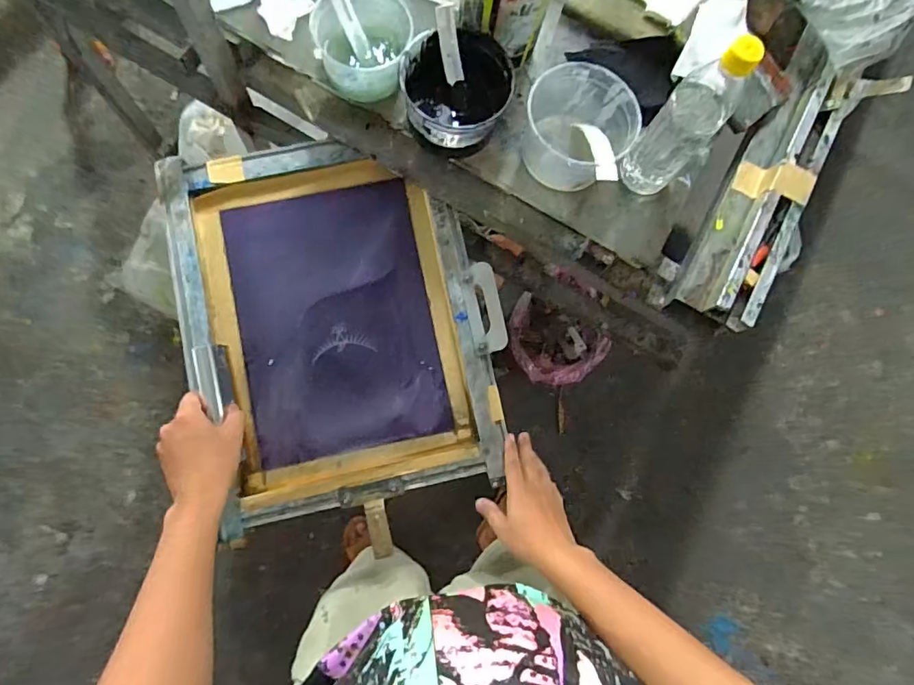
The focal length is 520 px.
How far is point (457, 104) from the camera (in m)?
0.582
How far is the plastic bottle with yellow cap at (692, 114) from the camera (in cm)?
57.2
